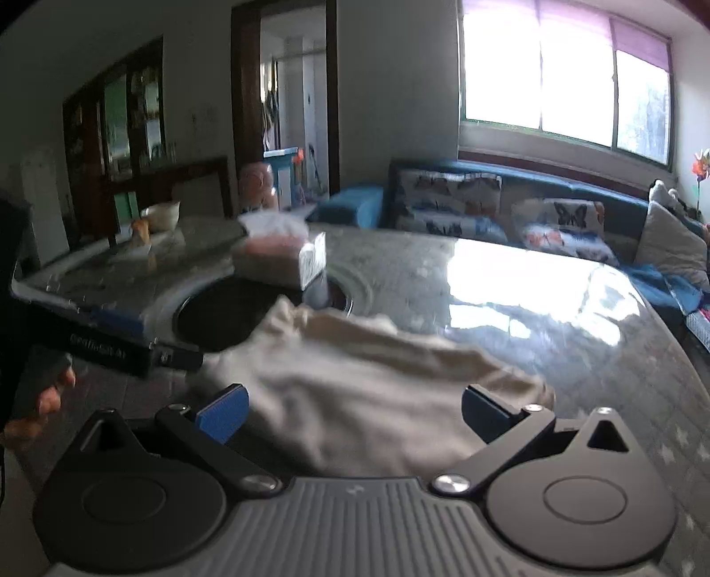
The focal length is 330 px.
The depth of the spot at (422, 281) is 0.46 metres.
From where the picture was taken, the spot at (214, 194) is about 2.39 metres away.
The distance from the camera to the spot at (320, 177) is 4.15 metres.
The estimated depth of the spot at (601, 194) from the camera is 1.48 metres.
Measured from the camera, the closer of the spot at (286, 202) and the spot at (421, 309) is the spot at (421, 309).
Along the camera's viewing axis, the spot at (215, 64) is 1.90 metres out.
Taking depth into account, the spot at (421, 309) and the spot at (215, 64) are 2.71 metres apart.
